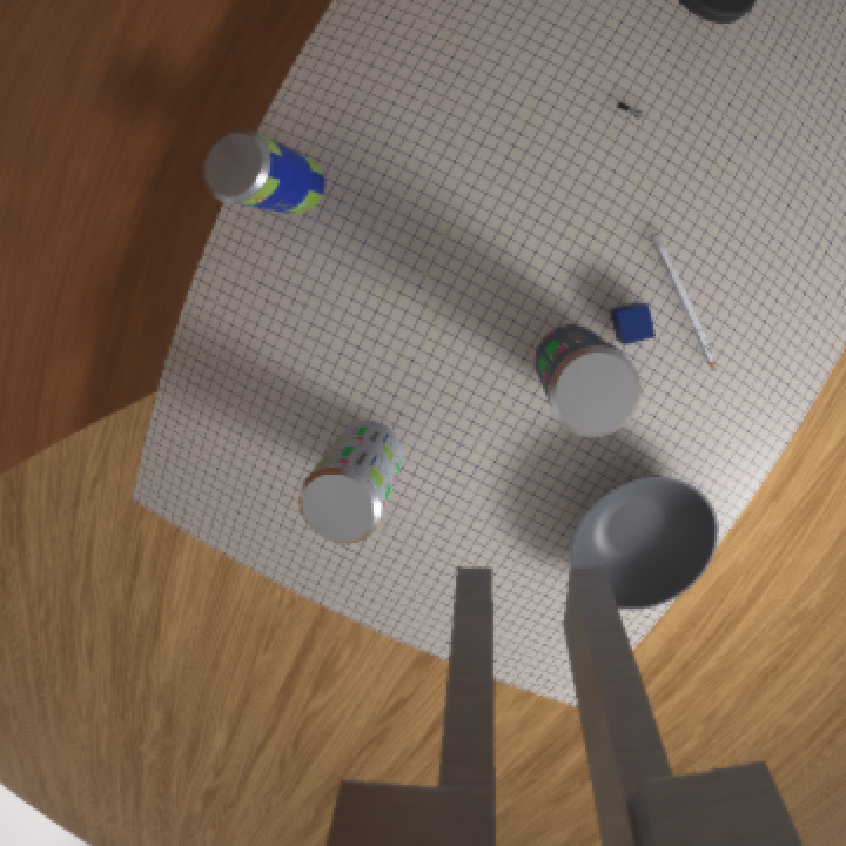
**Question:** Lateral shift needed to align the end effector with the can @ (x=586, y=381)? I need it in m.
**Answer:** 0.059m right.

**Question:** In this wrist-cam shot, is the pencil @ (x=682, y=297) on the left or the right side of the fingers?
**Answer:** Right.

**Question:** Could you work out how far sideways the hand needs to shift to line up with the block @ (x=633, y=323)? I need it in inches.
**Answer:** 4.6in right.

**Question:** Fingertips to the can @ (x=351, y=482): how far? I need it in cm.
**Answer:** Approx. 29.1cm.

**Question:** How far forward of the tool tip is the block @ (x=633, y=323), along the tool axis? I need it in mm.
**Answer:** Approx. 347mm.

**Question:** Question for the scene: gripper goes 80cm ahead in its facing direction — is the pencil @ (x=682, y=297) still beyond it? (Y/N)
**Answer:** N.

